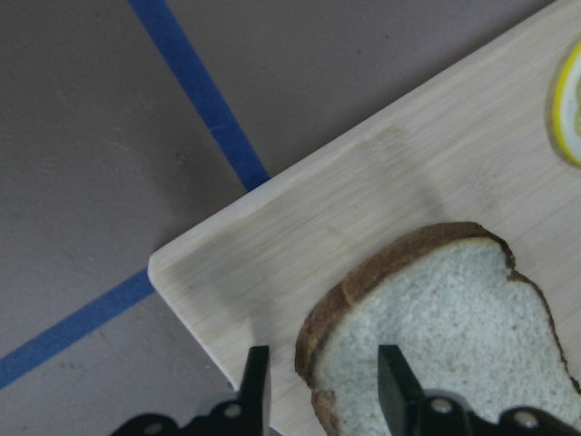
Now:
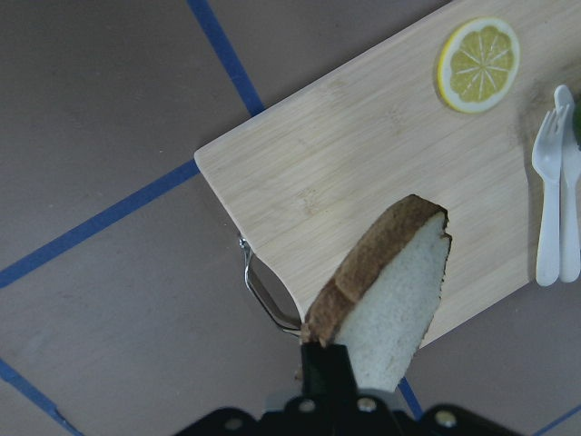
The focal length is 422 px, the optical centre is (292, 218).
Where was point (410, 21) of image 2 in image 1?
[503, 27]
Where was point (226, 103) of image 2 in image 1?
[203, 171]
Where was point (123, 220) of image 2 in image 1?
[32, 375]
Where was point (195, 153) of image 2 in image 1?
[151, 258]
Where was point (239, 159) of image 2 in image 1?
[227, 267]
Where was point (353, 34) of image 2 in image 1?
[413, 50]
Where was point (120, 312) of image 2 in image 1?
out of view
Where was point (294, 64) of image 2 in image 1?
[317, 103]
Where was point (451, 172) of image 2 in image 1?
[569, 261]
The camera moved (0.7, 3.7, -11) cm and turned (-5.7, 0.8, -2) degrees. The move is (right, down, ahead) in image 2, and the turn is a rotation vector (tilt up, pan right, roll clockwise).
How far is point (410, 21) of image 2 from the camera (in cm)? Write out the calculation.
Same point in image 1: (503, 27)
Lens distortion: small
Corrected for the turn = (503, 27) rotated by (5.7, -0.8, 2) degrees = (514, -17)
Parallax in x = 514 - 410 = 104 px
Pixels from centre = 514 - 292 = 222 px
Depth = (focal length * move right - pixels from centre * move ahead) / parallax = (422 * 0.7 - 222 * (-11)) / 104 = (295.4 - (-2442)) / 104 = 2737.4 / 104 = 26.3 cm
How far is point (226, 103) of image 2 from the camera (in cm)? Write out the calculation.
Same point in image 1: (203, 171)
Lens distortion: small
Corrected for the turn = (203, 171) rotated by (5.7, -0.8, 2) degrees = (198, 124)
Parallax in x = 198 - 226 = -28 px
Pixels from centre = 198 - 292 = -94 px
Depth = (focal length * move right - pixels from centre * move ahead) / parallax = (422 * 0.7 - (-94) * (-11)) / (-28) = (295.4 - 1034) / (-28) = -738.6 / (-28) = 26.4 cm
